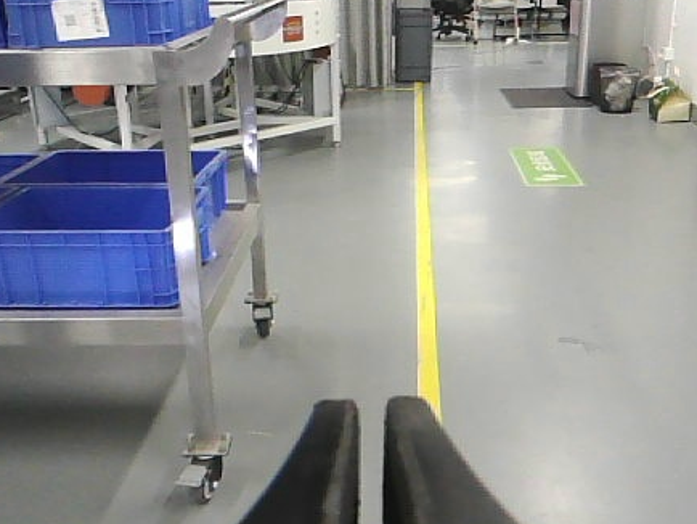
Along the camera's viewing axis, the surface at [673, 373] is 2.013 meters out.
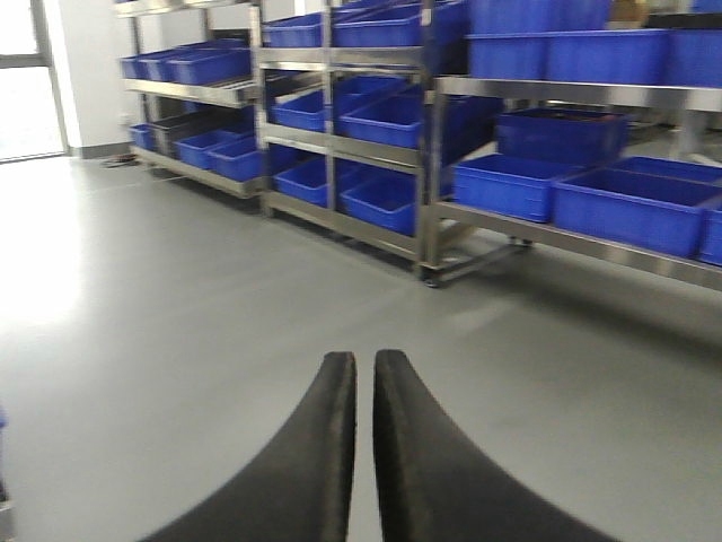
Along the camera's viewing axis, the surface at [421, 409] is 0.091 meters out.
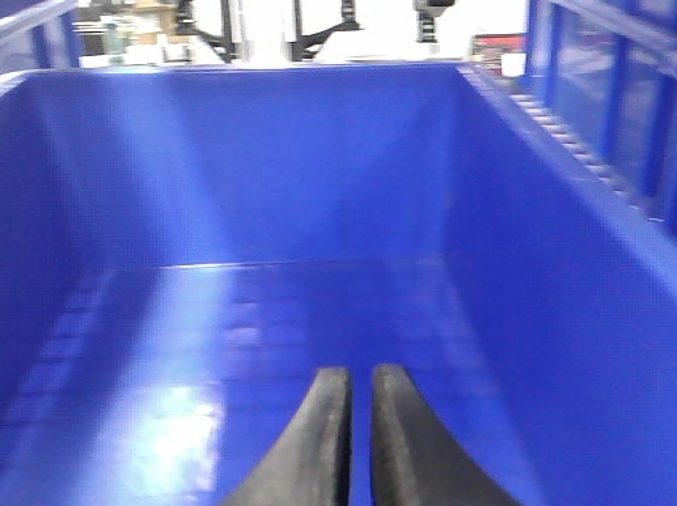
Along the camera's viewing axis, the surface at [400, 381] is 0.093 meters out.
